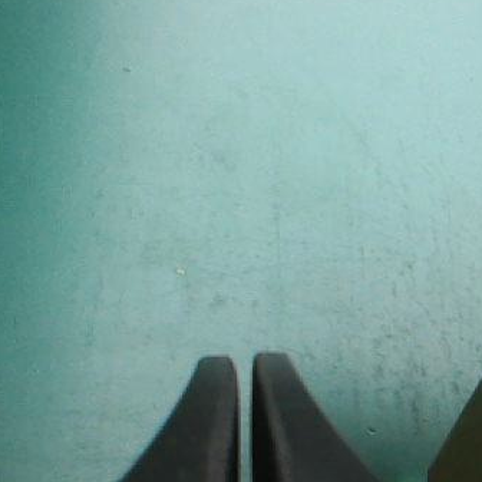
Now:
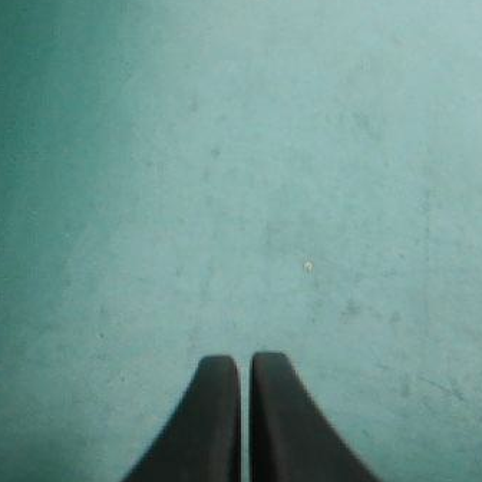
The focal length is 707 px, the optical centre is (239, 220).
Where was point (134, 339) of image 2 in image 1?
[41, 341]
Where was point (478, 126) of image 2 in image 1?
[316, 151]
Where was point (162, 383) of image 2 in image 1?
[66, 371]
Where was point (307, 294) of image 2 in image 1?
[181, 293]
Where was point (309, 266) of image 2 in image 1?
[181, 272]
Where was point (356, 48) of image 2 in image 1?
[210, 103]
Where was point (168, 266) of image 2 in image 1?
[65, 284]
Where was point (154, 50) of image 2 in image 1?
[43, 125]
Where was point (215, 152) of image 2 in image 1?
[99, 195]
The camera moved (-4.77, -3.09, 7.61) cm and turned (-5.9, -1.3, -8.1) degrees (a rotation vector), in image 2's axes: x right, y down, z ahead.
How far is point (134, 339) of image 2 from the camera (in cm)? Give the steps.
Same point in image 1: (41, 341)
Lens distortion: small
With the camera's turn undone = (41, 341) rotated by (5.9, 1.3, 8.1) degrees = (50, 239)
Shift in y = 239 - 339 = -100 px
Pixels from centre = 239 - 220 = 19 px
Depth = (focal length × move down - pixels from centre × move ahead) / shift = (707 × (-3.09) - 19 × 7.61) / (-100) = (-2184.63 - 144.59) / (-100) = -2329.22 / (-100) = 23.3 cm
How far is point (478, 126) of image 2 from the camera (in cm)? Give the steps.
Same point in image 1: (316, 151)
Lens distortion: small
With the camera's turn undone = (316, 151) rotated by (5.9, 1.3, 8.1) degrees = (348, 89)
Shift in x = 348 - 478 = -130 px
Pixels from centre = 348 - 239 = 109 px
Depth = (focal length × move right - pixels from centre × move ahead) / shift = (707 × (-4.77) - 109 × 7.61) / (-130) = (-3372.39 - 829.49) / (-130) = -4201.88 / (-130) = 32.3 cm
